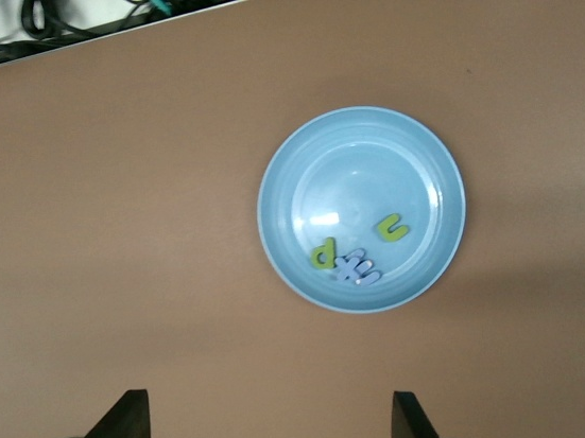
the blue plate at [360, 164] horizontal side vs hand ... right
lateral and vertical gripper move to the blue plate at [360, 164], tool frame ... 2.9 in right; 5.3 in up
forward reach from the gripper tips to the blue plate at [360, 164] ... 10.4 in
